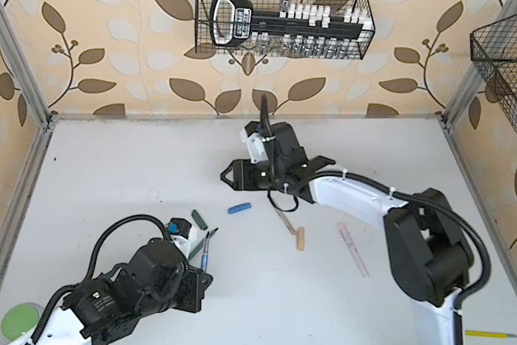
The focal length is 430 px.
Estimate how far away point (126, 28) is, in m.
1.041
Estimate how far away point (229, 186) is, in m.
0.913
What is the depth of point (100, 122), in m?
1.224
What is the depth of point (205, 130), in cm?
121.6
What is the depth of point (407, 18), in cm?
101.1
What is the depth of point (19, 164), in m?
1.174
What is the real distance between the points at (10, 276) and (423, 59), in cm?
113.4
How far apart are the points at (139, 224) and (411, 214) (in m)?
0.430
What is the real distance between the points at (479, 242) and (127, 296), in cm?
44.8
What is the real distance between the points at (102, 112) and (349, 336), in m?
0.880
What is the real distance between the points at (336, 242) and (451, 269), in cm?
41.8
